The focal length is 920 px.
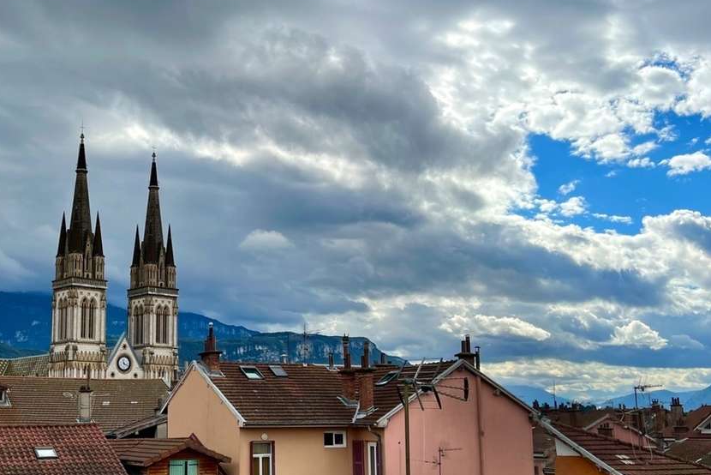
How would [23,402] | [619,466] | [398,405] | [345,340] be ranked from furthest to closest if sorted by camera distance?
[23,402], [345,340], [398,405], [619,466]

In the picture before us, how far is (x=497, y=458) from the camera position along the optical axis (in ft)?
140

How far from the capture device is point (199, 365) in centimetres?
4335

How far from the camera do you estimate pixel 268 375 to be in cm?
4512

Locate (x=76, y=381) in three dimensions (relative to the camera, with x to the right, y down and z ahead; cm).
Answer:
(-2415, 1245, 7968)

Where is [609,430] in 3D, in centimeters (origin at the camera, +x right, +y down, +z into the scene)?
(1959, 1492, 7240)

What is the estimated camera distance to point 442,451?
4119 cm

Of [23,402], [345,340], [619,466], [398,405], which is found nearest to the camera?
[619,466]

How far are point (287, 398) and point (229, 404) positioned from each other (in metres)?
3.08

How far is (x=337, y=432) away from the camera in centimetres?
4251

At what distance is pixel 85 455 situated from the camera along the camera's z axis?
3677cm

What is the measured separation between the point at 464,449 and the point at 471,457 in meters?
0.55

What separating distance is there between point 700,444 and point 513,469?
33309mm

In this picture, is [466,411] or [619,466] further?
[466,411]

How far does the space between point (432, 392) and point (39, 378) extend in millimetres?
45264

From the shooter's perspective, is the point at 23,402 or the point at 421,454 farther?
the point at 23,402

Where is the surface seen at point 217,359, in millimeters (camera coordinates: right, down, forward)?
(-6610, 5838, 44083)

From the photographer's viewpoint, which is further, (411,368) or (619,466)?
(411,368)

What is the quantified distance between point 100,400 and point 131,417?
3.24 metres

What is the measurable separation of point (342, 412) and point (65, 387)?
132 ft

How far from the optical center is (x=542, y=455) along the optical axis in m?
55.1

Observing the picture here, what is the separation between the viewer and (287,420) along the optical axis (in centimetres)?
4085

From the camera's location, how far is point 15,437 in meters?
36.7
